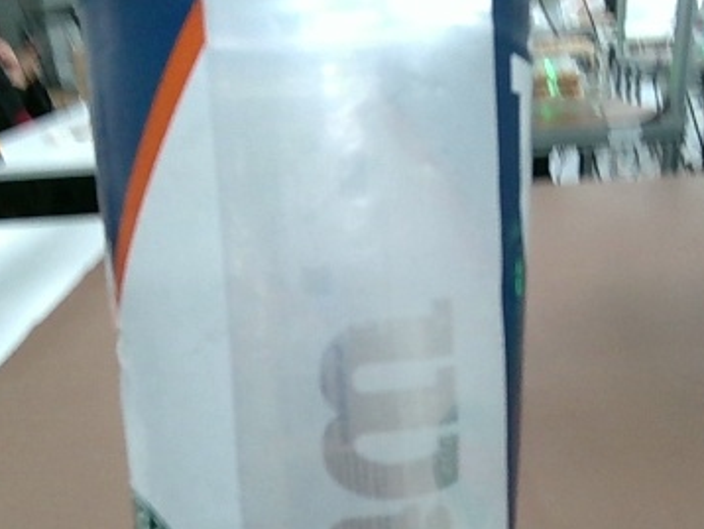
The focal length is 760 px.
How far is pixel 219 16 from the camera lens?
0.10 m

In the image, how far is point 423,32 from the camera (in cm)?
9.9

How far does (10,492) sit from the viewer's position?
561mm

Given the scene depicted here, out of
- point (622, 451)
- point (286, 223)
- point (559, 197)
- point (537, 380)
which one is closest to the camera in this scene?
point (286, 223)

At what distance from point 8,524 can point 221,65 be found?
0.52m

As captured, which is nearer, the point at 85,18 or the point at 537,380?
the point at 85,18

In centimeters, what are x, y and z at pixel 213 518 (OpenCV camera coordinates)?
(-1.9, 3.4, 10.1)

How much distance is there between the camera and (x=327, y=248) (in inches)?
3.84

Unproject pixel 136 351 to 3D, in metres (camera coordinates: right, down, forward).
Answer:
(-0.029, 0.012, 0.105)

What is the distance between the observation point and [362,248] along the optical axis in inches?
3.87

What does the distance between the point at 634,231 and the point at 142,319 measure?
1.04 meters

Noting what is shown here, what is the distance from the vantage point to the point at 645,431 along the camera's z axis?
0.57 meters

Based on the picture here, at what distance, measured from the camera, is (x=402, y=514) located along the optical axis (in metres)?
0.10

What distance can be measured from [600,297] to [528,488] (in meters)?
0.38

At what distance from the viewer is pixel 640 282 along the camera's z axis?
865 mm

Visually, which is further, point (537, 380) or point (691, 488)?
point (537, 380)

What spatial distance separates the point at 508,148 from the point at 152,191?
4.8 centimetres
